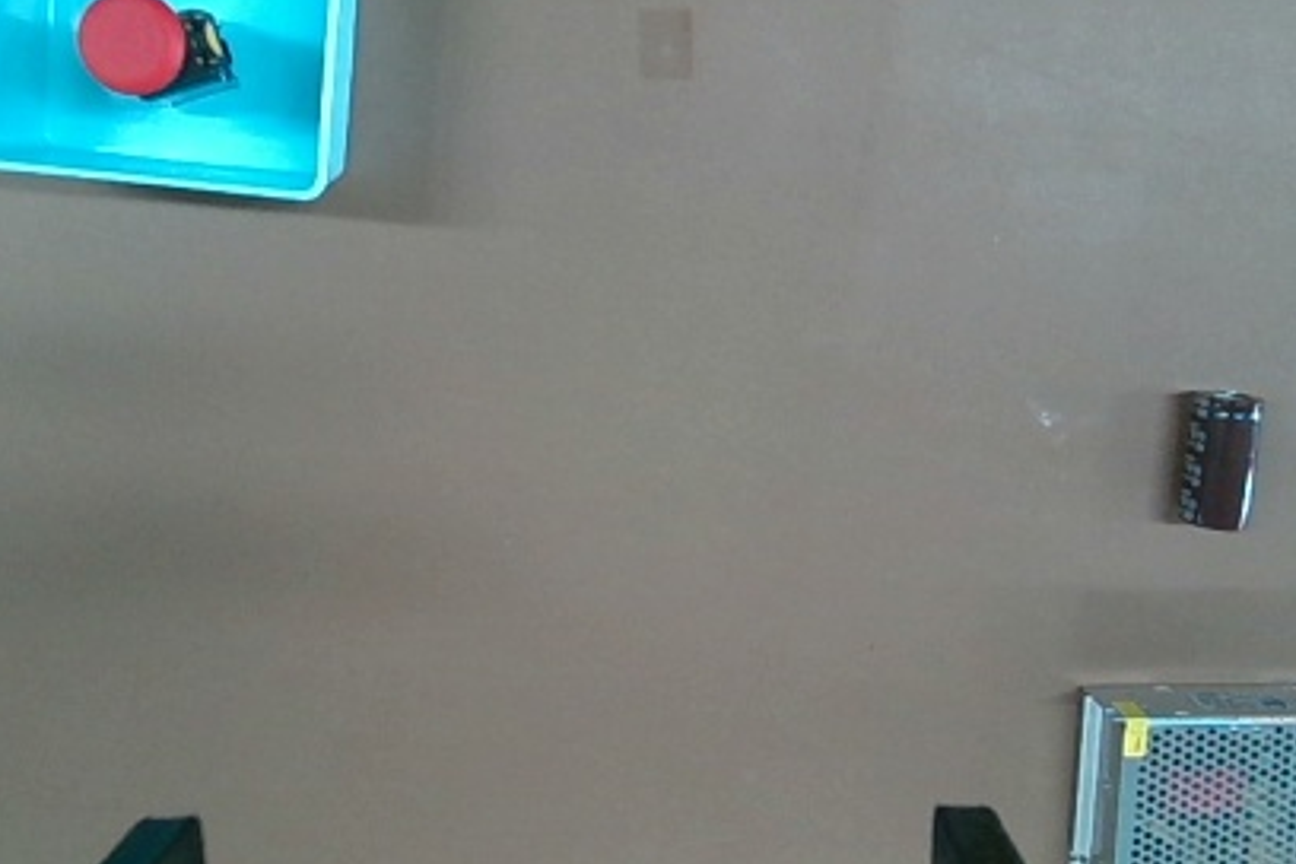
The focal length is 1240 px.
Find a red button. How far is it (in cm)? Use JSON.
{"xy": [131, 36], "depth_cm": 44.7}
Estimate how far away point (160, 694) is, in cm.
57.6
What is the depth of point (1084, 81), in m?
0.551
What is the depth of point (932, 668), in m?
0.595
